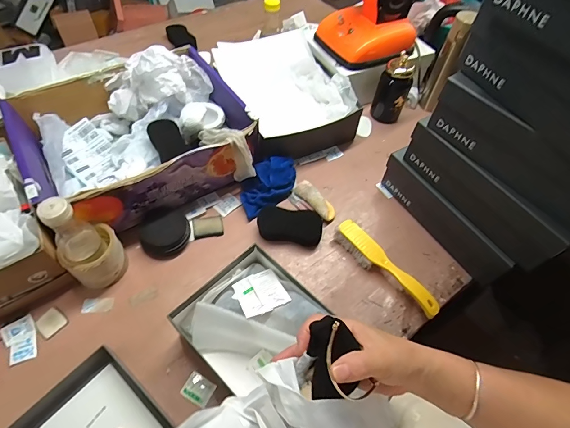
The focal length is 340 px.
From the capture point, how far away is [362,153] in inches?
32.80

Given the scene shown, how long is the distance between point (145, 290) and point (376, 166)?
55.7 cm

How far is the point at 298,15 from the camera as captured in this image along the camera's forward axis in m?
1.004

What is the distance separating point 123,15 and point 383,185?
2.148 m

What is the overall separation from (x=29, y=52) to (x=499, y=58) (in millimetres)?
1100

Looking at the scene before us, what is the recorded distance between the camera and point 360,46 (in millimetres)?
804

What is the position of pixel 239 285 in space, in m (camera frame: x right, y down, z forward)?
(-0.073, 0.116, 0.557)

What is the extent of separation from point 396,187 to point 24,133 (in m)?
0.745

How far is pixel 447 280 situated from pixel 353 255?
17.9 centimetres

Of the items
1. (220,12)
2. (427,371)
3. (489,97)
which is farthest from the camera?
(220,12)

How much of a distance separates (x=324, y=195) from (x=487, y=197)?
1.030 ft

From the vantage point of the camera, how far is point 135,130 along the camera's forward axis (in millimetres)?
724

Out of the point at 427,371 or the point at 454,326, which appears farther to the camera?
the point at 454,326

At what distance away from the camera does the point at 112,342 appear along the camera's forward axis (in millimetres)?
558

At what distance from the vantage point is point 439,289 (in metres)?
0.626

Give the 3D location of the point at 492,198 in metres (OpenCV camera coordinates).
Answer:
(0.328, -0.024, 0.543)

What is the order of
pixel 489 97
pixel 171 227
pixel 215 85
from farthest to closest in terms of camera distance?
pixel 215 85 → pixel 171 227 → pixel 489 97

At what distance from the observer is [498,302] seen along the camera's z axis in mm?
1169

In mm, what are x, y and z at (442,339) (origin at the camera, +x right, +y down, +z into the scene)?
(469, 375, 1025)

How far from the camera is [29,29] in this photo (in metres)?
2.071

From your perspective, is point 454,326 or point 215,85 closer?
point 215,85

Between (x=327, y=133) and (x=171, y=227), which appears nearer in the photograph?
(x=171, y=227)

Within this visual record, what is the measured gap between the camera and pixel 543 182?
0.483 m
